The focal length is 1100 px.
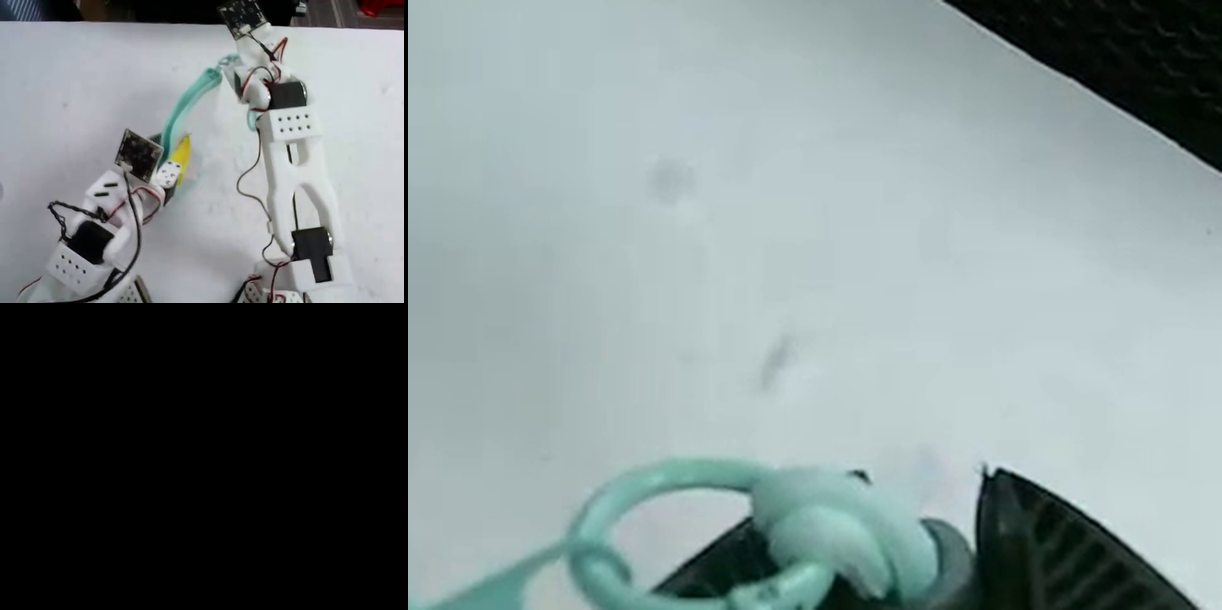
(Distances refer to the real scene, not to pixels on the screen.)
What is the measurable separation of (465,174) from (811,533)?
229 mm

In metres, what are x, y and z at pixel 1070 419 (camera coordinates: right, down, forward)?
(0.076, 0.034, 0.322)

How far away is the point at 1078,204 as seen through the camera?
1.155 ft

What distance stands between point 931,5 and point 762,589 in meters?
0.295

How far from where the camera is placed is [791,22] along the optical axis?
14.10 inches

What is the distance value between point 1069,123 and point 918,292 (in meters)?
0.086

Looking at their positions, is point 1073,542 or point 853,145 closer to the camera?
point 1073,542

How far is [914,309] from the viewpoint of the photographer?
0.327 m

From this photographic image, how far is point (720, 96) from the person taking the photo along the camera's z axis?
0.343 m

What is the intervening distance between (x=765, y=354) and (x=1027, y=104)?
12.7 cm

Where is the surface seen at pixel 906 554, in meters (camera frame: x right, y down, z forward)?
(0.010, 0.027, 0.120)

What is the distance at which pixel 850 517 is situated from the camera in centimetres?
12.0

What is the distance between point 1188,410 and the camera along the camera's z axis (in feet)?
1.085

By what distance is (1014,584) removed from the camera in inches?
4.56

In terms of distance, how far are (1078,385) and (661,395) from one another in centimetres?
12.2

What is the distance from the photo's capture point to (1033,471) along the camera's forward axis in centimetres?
31.5

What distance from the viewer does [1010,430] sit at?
318 millimetres

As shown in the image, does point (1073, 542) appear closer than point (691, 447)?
Yes

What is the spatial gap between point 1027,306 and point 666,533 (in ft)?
0.410

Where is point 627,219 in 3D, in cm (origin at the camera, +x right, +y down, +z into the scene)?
(-5.2, -2.4, 32.2)
